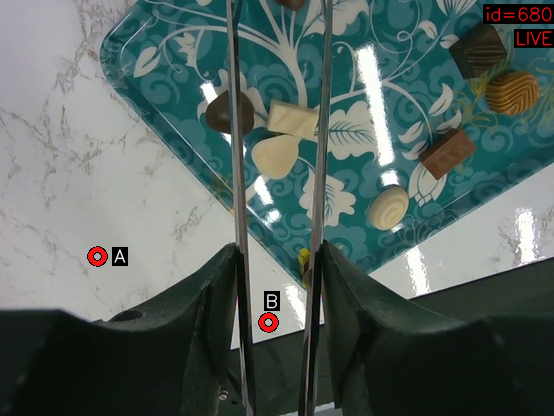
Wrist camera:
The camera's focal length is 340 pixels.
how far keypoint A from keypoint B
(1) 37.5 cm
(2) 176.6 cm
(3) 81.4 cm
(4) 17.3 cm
4
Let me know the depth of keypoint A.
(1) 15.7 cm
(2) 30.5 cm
2
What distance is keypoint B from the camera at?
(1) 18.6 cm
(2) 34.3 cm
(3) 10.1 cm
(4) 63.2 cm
2
